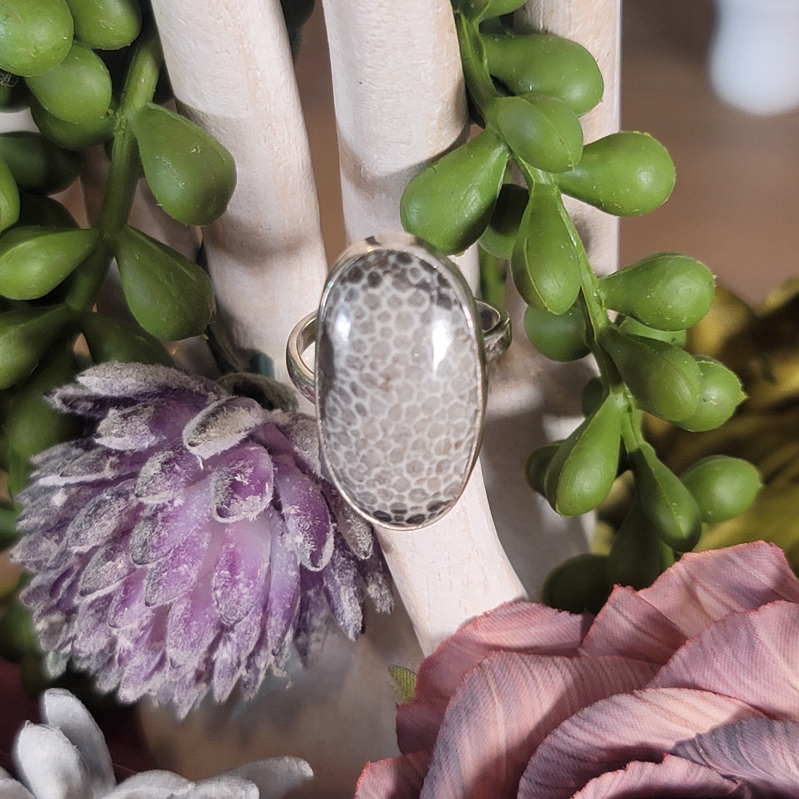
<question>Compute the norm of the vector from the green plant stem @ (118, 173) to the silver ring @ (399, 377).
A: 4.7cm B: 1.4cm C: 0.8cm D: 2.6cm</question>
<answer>A</answer>
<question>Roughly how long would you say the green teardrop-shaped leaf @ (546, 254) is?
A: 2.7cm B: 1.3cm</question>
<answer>B</answer>
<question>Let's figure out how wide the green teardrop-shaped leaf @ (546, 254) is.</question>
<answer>0.6cm</answer>
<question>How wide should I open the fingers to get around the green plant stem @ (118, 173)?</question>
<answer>0.3cm</answer>
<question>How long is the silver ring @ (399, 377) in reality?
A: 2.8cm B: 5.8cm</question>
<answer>A</answer>
